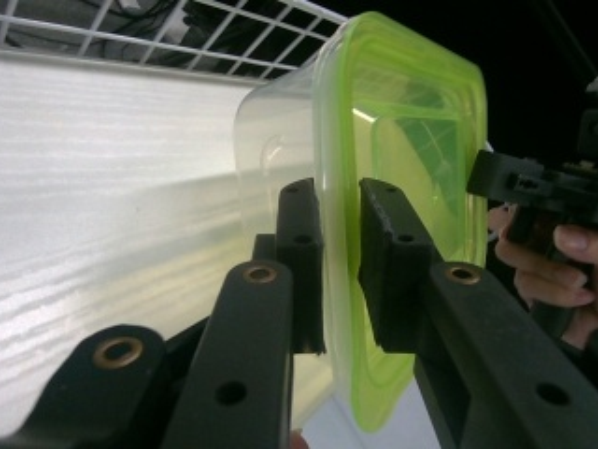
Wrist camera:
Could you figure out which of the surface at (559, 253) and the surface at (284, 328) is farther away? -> the surface at (559, 253)
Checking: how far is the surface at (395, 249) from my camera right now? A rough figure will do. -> around 8 cm
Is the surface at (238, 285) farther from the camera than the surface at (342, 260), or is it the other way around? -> the surface at (342, 260)
